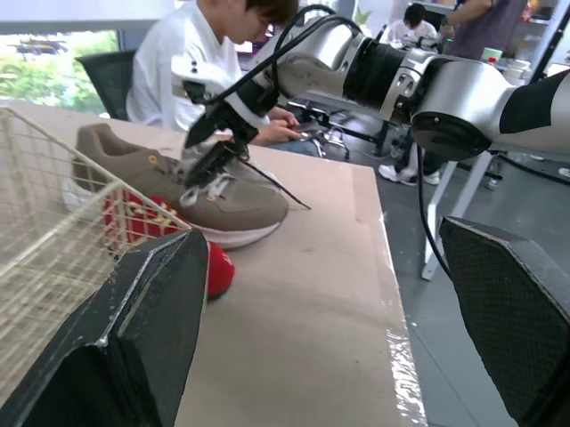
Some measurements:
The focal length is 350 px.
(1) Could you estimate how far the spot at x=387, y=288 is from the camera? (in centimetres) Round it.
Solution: 39 centimetres
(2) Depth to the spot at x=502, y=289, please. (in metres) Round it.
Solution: 0.07 metres
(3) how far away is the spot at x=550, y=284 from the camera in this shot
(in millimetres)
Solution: 63 millimetres
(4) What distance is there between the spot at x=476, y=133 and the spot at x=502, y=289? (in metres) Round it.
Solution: 0.25 metres
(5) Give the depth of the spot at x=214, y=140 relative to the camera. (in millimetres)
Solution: 407 millimetres
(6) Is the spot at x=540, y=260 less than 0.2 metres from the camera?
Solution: yep
